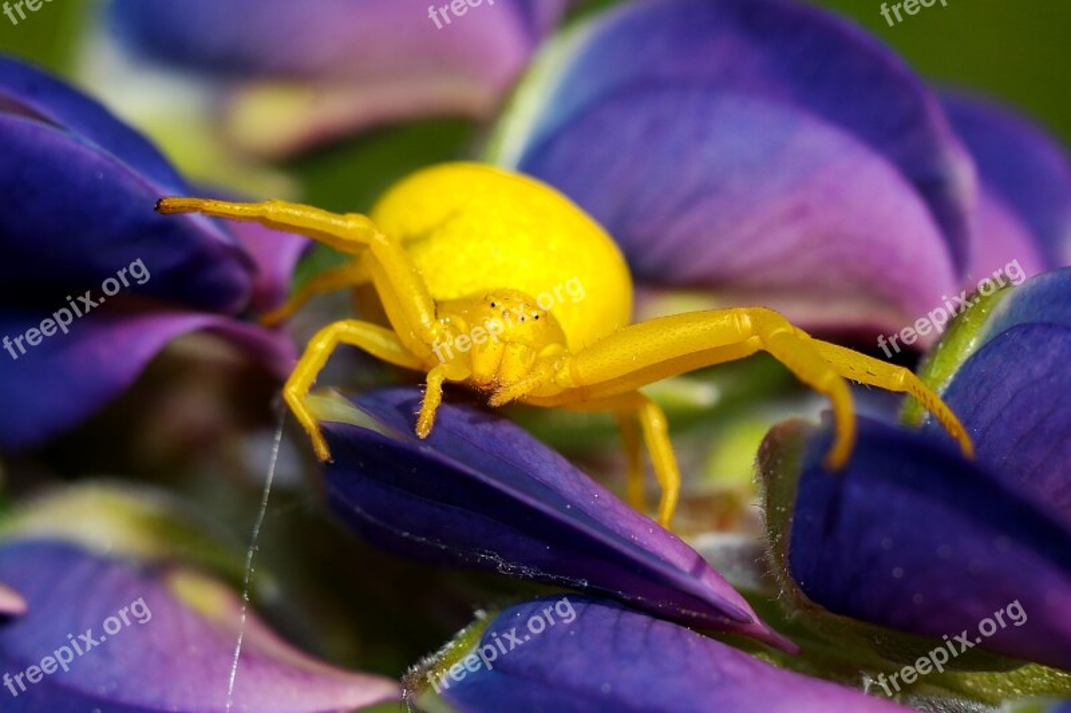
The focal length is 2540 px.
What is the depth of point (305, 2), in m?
0.076
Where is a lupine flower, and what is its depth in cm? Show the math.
Position in the image: (612, 668)
Endpoints: (415, 672), (901, 708)
Span in the image = √((901 - 415)² + (708 - 672)²) = 487 px
Real span ≈ 1.0 cm
Distance = focal length · real span / span in the image = 2540 · 1.0 / 487 = 5.2 cm
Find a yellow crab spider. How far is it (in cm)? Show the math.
Position in the image: (518, 311)
Endpoints: (163, 210), (967, 438)
Span in the image = √((967 - 163)² + (438 - 210)²) = 836 px
Real span ≈ 2.0 cm
Distance = focal length · real span / span in the image = 2540 · 2.0 / 836 = 6.1 cm
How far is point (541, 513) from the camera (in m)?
0.054
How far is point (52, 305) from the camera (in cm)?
6.4
